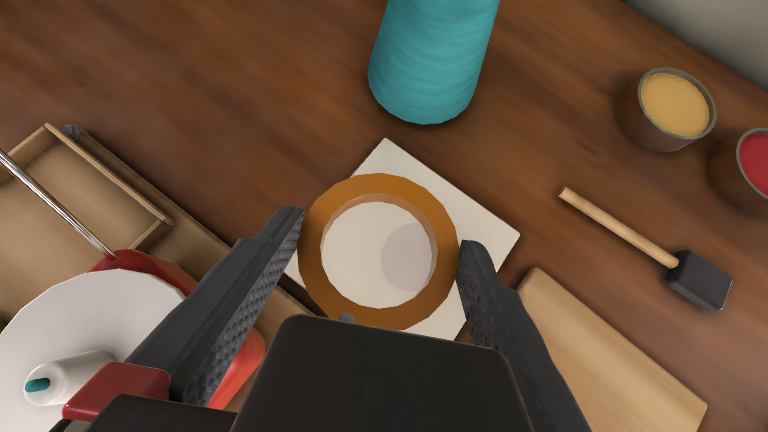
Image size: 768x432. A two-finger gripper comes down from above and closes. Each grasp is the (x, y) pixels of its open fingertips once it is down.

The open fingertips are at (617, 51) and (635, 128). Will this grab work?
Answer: No

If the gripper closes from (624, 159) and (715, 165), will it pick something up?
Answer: No

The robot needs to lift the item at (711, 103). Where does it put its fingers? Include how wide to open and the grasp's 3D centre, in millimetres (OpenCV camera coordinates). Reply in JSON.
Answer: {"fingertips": [[625, 81], [690, 152]], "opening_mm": 90, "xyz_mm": [264, -97, 355]}

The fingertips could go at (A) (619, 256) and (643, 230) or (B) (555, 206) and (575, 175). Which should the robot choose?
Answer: A

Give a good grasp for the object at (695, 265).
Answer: [[626, 257], [639, 229]]

